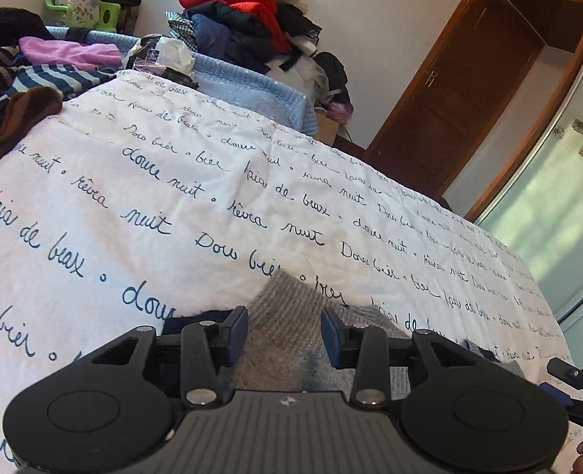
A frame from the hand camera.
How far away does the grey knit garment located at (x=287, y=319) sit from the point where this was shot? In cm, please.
19.7

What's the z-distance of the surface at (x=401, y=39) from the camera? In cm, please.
173.0

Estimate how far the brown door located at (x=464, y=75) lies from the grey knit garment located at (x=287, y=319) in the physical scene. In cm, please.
257.8

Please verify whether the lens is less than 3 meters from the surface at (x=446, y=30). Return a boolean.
True

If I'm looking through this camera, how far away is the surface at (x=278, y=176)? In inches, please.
14.0

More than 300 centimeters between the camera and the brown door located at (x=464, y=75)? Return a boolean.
False

